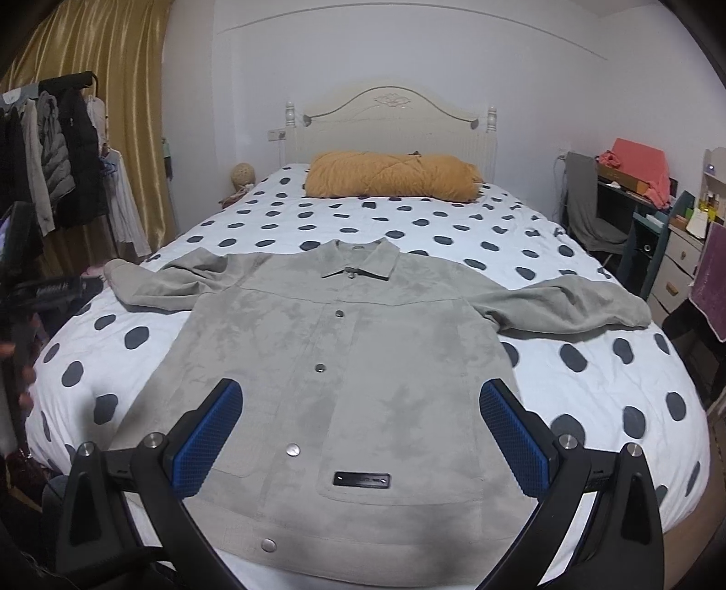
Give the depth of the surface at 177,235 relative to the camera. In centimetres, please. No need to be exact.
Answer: 197
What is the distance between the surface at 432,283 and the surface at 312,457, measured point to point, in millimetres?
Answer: 396
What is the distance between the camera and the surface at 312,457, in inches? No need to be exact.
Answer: 10
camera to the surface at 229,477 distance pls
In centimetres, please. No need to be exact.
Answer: 23
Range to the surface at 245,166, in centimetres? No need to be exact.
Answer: 188
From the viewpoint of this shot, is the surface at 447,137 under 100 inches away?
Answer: yes
